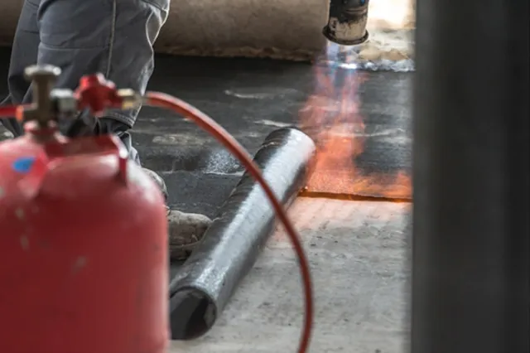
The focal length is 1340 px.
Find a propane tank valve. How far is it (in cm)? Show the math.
Pixel: (68, 99)
Endpoints: (0, 109), (139, 94)
Apparent size = sqrt((139 - 0)**2 + (109 - 94)**2) = 140 px
Physical size ~ 21.0 cm
Distance = focal length * physical size / apparent size = 1340 * 21.0 / 140 = 201.0 cm
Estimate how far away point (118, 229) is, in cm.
198.3
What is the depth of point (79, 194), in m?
1.975
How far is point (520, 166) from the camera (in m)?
1.948
